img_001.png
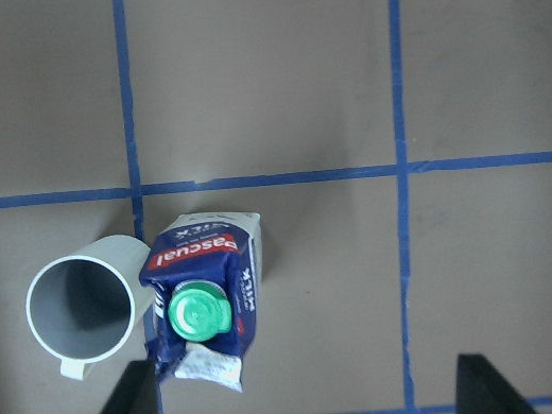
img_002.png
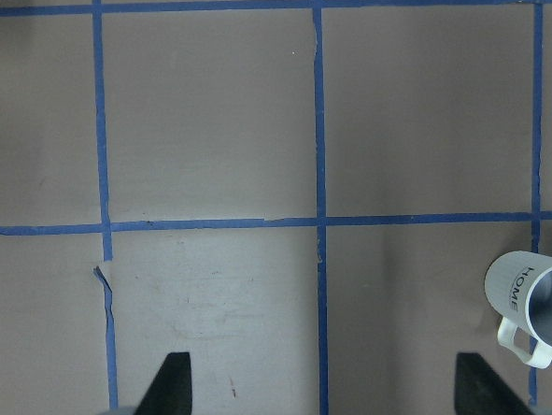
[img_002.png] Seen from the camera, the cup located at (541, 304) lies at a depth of 47.4 centimetres.
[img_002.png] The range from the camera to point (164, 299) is 48.9 centimetres.
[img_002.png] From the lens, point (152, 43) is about 47.3 centimetres away.
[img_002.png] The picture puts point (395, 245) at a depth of 48.1 centimetres.
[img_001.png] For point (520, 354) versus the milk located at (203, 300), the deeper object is point (520, 354).
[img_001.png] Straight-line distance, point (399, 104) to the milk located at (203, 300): 27.3 centimetres.
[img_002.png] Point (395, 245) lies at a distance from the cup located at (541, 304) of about 17.4 centimetres.
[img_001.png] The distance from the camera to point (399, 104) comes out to 44.4 centimetres.
